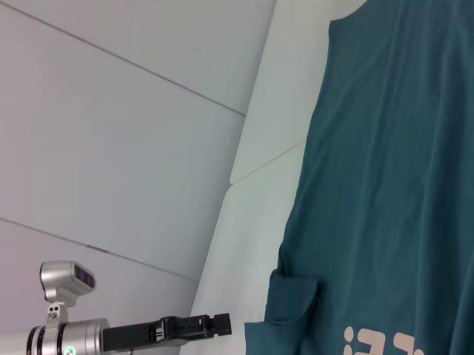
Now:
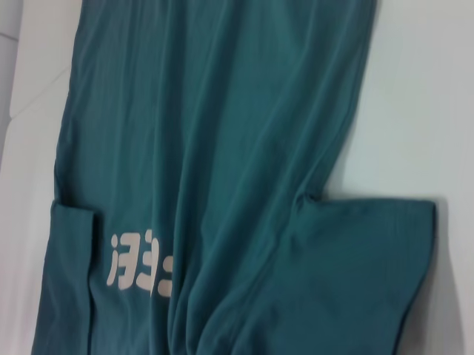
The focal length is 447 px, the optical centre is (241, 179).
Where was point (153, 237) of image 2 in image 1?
[417, 348]
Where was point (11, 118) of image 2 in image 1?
[231, 184]
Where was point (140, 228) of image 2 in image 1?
[386, 328]
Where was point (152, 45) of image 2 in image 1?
[411, 126]
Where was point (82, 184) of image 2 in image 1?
[308, 262]
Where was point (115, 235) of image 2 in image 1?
[350, 328]
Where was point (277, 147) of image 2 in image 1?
out of view
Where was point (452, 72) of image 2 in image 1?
out of view
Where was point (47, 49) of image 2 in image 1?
[276, 125]
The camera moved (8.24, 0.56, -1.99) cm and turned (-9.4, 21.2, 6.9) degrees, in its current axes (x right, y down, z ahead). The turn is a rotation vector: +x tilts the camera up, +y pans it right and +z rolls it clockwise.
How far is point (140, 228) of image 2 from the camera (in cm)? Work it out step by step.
In image 1: (386, 328)
Lens distortion: small
Without the rotation = (386, 328) rotated by (9.4, -21.2, -6.9) degrees = (225, 237)
Disparity in x = 225 − 140 = 85 px
Pixels from centre = 225 − 241 = -16 px
Depth = (focal length × move right − pixels from centre × move ahead) ÷ disparity = (447 × 8.24 − (-16) × (-1.99)) ÷ 85 = (3683.28 − 31.84) ÷ 85 = 3651.44 ÷ 85 = 43.0 cm
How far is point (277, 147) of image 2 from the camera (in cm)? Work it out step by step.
In image 1: out of view, so can't triangulate
Depth ≈ 30.9 cm
